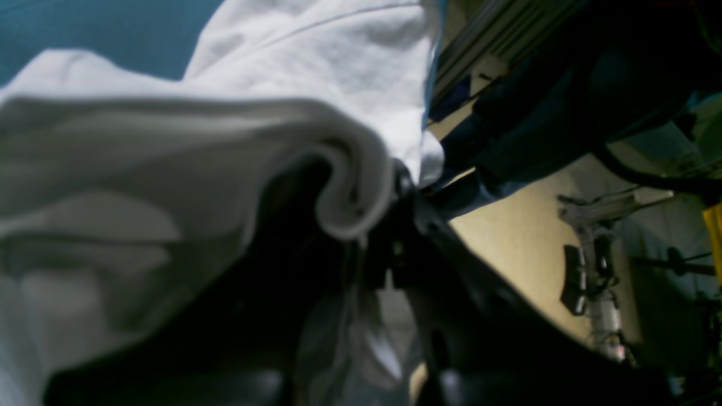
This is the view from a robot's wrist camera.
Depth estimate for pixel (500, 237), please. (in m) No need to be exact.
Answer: 1.34 m.
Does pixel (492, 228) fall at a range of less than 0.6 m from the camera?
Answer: Nope.
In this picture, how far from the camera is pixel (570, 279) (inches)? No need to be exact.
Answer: 57 in.
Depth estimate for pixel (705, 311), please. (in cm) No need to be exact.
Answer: 201 cm.
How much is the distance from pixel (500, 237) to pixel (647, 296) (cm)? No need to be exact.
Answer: 118 cm.
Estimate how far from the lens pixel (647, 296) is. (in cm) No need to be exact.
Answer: 175 cm.
